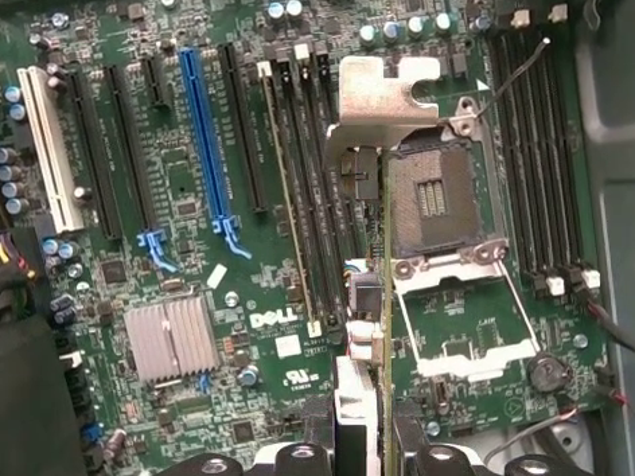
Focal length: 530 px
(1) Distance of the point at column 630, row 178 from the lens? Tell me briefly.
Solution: 0.263 m.
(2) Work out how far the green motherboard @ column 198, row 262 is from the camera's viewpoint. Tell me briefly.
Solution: Around 0.297 m.
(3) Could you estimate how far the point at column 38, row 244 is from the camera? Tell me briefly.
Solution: Maybe 0.290 m.
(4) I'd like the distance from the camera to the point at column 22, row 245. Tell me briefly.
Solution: Maybe 0.278 m.
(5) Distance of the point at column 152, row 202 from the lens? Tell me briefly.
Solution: Roughly 0.294 m from the viewpoint.
